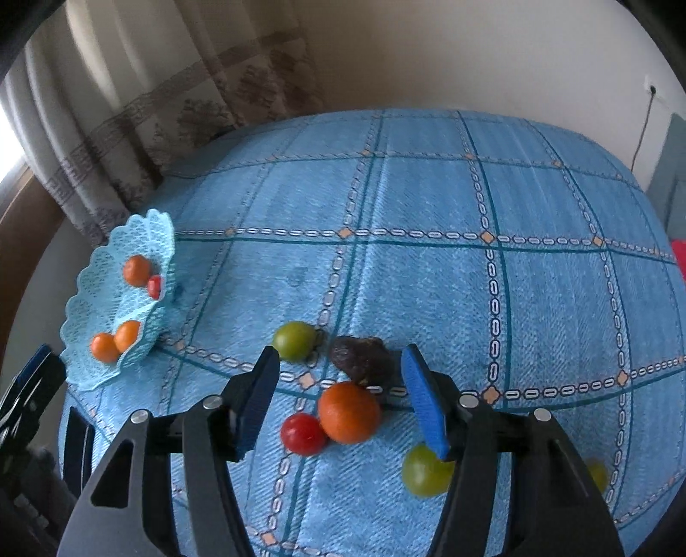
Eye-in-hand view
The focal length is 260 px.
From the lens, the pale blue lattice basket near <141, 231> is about 25.7 cm away.
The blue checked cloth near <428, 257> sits 20.5 cm from the camera.
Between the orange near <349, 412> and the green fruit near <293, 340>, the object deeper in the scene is the green fruit.
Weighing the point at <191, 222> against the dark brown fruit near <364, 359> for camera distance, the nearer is the dark brown fruit near <364, 359>.
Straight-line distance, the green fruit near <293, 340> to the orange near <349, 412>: 6.3 cm.
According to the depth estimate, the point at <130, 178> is 30.6 cm from the camera.
